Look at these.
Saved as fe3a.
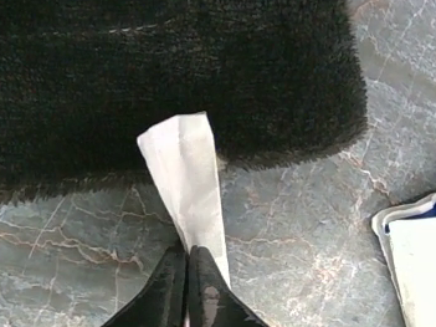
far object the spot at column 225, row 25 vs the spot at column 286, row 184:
spot at column 286, row 184
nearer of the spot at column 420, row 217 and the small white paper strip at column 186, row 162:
small white paper strip at column 186, row 162
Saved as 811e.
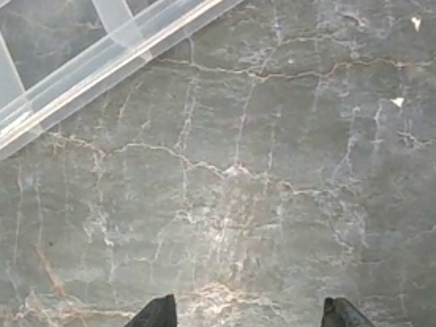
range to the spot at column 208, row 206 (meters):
0.222
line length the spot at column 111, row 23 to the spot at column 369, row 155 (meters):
0.089
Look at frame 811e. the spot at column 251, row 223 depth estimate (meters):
0.216
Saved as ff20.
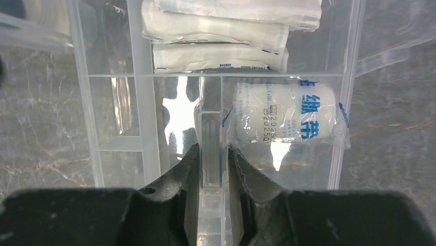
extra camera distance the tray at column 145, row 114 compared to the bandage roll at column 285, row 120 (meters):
0.089
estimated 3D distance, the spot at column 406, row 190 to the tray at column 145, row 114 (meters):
0.310
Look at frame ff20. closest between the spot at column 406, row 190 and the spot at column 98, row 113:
spot at column 98, row 113
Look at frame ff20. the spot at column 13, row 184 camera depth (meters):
0.208
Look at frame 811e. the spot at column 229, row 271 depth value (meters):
0.217
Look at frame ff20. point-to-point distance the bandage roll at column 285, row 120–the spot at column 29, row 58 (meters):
0.215
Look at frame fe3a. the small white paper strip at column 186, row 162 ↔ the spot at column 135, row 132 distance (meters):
0.015
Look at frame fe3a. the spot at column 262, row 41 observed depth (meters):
0.133
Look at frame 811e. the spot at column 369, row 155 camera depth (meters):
0.205
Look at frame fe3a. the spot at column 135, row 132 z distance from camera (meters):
0.133
